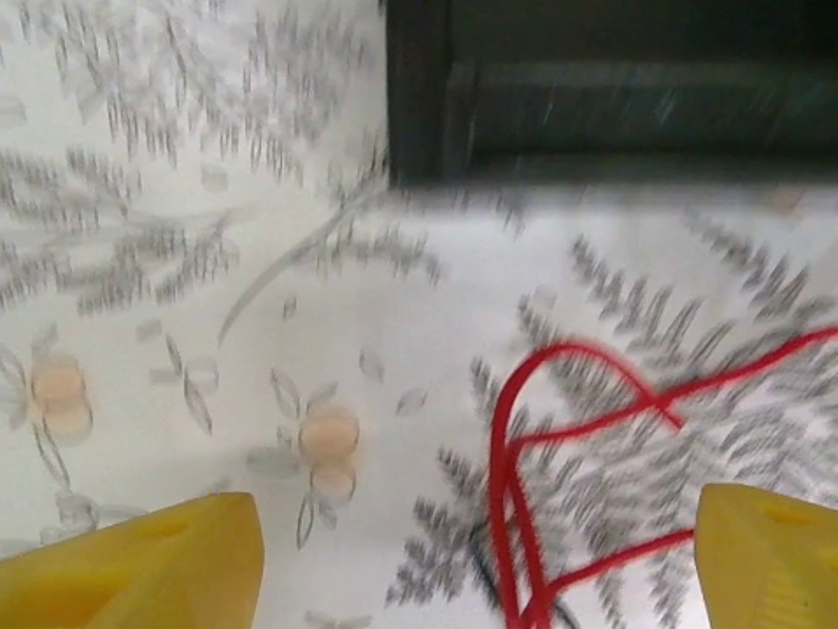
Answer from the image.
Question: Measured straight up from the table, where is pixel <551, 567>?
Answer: about 0.0 cm

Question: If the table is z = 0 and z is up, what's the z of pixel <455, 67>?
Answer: about 4.6 cm

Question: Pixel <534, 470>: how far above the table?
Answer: about 0.0 cm

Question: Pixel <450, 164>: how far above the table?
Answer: about 3.1 cm

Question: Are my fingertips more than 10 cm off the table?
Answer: nope

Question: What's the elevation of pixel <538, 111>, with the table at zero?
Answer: about 3.8 cm

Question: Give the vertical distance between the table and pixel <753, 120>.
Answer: about 3.7 cm

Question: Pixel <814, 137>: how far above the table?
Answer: about 3.5 cm

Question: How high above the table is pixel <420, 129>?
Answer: about 3.8 cm

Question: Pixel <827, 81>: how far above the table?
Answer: about 4.3 cm

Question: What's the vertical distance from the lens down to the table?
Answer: about 15.5 cm

